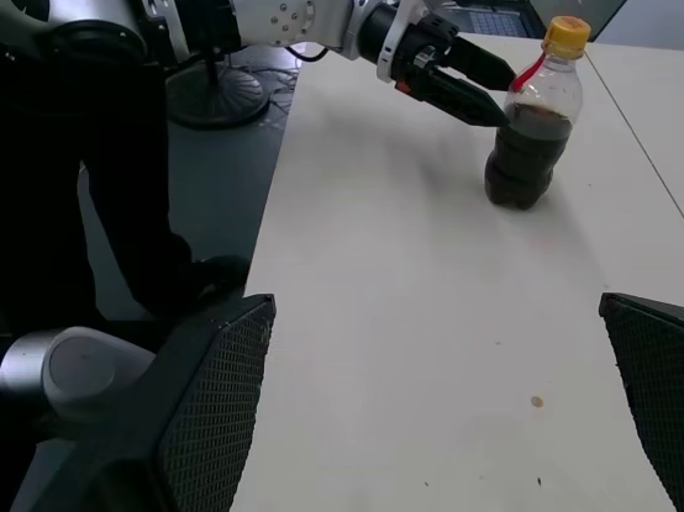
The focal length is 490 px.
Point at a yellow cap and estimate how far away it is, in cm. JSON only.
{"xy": [569, 33], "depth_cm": 33.3}
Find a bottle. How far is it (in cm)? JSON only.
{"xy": [545, 96], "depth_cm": 35.6}
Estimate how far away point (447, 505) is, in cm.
26.2
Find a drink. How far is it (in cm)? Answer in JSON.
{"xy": [527, 151], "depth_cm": 37.8}
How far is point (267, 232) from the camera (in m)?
0.376
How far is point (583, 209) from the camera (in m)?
0.430
